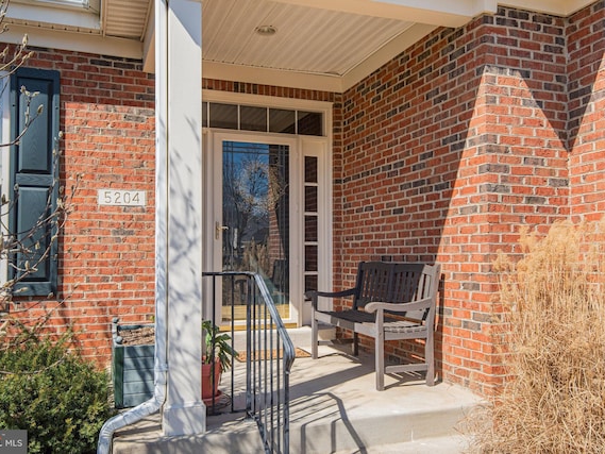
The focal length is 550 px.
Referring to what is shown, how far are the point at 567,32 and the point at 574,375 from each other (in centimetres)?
256

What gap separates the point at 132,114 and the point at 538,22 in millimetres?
3244

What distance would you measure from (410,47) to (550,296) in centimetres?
247

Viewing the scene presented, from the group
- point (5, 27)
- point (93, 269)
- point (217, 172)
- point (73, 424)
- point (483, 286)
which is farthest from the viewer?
point (217, 172)

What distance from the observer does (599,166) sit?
375 centimetres

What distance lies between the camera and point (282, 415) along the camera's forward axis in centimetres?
339

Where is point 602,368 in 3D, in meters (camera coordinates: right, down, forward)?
(1.53, 0.72, 2.83)

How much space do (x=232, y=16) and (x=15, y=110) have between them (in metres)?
1.85

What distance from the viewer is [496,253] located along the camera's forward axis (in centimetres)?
372

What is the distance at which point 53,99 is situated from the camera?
14.3ft

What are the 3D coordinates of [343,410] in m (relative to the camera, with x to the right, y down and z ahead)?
(0.25, 1.13, 3.38)

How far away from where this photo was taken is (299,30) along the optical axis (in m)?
4.54

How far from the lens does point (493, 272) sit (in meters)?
3.69

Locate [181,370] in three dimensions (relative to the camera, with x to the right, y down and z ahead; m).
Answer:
(-0.66, 0.78, 3.00)

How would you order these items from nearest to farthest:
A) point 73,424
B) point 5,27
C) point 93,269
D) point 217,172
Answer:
point 5,27 < point 73,424 < point 93,269 < point 217,172

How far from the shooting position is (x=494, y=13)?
3794mm

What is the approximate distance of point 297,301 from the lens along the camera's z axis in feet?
18.4

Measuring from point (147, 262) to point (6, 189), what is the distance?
1.22m

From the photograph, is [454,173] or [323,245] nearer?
[454,173]

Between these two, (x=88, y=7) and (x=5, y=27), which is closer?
(x=5, y=27)

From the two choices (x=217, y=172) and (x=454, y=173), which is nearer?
(x=454, y=173)

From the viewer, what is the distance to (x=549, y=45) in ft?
13.1

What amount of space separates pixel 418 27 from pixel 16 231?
353 centimetres
